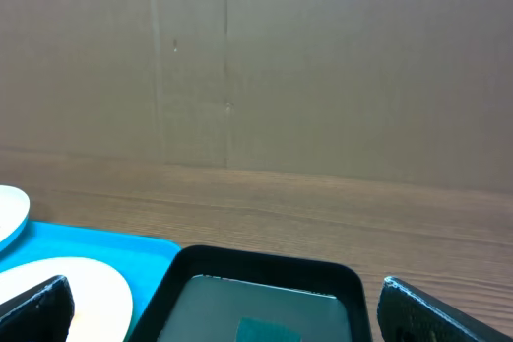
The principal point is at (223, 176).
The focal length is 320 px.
so where's the green sponge relative to the camera? x, y, z please, in cm, axes x right, y down, z forward.
Answer: (3.3, 13.2, 26.0)
